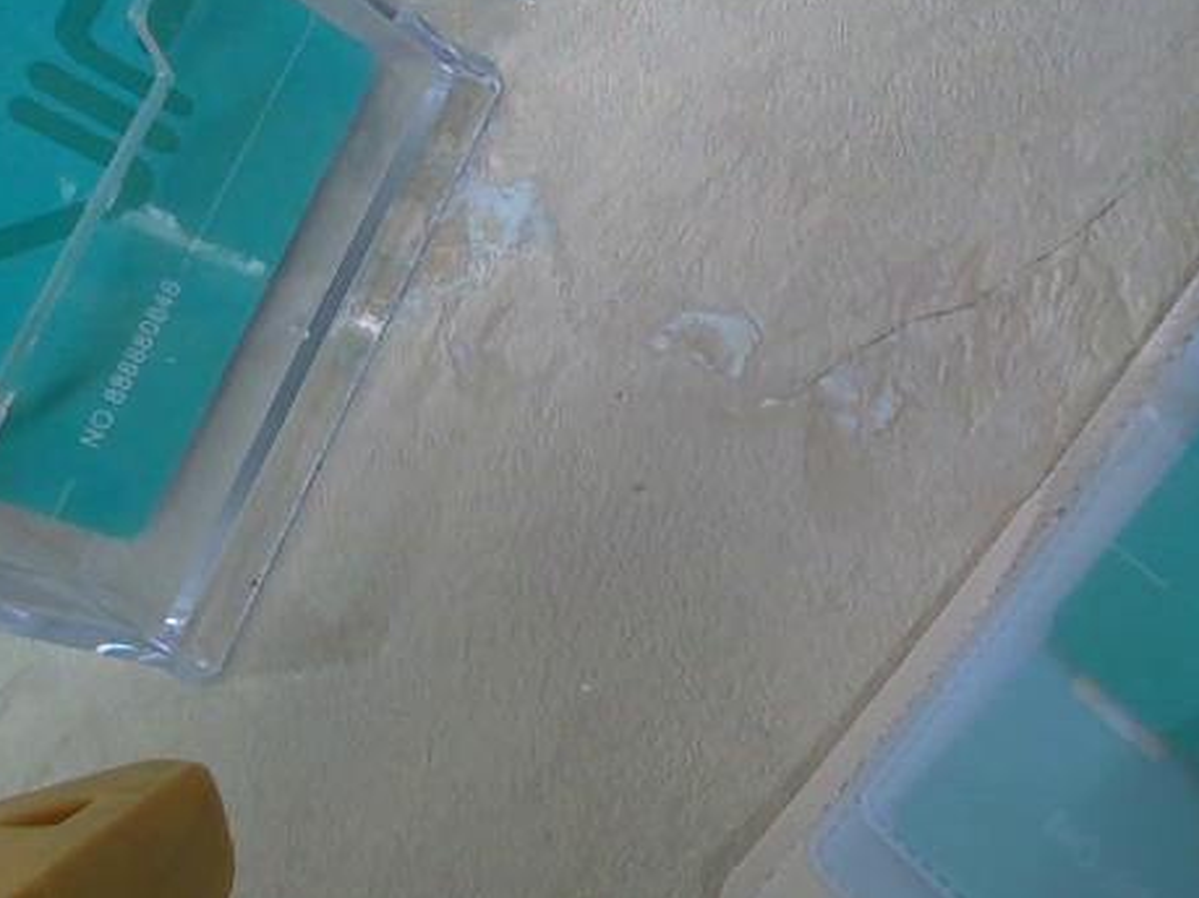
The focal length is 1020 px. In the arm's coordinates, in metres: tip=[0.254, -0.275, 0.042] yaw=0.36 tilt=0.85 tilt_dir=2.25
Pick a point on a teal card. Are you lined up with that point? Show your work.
Teal card: pixel (19, 63)
Where the gripper would land if it went straight down: (798, 792)
Error right in the picture ≈ -0.097 m
Error up in the picture ≈ 0.092 m
Picture right, in the arm's axes = (cos(yaw), sin(yaw)) = (cos(0.36), sin(0.36)) = (0.936, 0.352)
Picture up, in the arm's axes = (-sin(yaw), cos(yaw)) = (-0.352, 0.936)
Move = error right × picture right + error up × picture up = -0.097 × (0.936, 0.352) + 0.092 × (-0.352, 0.936) = (-0.123, 0.052) m
Goal = tip + move = (0.254, -0.275) + (-0.123, 0.052) = (0.131, -0.223) m
Distance to move = √((-0.123)² + 0.052²) = 0.134 m
Lined up (within 0.02 m)? 0.134 ≥ 0.02, so no
